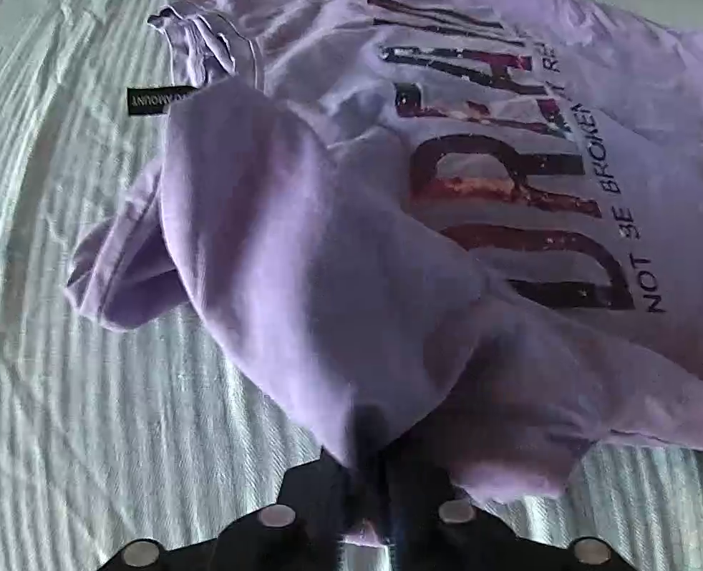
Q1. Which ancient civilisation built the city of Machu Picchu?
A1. The Inca

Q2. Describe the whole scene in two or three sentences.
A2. A rumpled light purple shirt is spread over a pale, striped fabric surface. Large dark and reddish letters are printed on it beside a line of smaller text, and a black label shows near the neckline. At the bottom, a black gripper with round, light-coloured fasteners holds a fold of the cloth.

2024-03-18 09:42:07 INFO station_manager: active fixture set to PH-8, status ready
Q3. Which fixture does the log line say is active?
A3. PH-8

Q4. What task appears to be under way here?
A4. The gripper seems to be handling a garment, perhaps to fold or straighten it.

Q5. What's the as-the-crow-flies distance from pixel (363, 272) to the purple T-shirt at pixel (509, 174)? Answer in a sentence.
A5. It comes to 11.0 cm.

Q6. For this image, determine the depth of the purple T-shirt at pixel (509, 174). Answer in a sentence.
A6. It's about 18.0 cm away.

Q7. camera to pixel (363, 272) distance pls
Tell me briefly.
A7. Depth: 10.4 cm.

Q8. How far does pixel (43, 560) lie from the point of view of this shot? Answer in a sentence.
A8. It's about 10.6 cm away.

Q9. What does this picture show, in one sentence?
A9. A black gripper pinches part of a light purple shirt with dark printed lettering, which lies on a pale striped cloth.

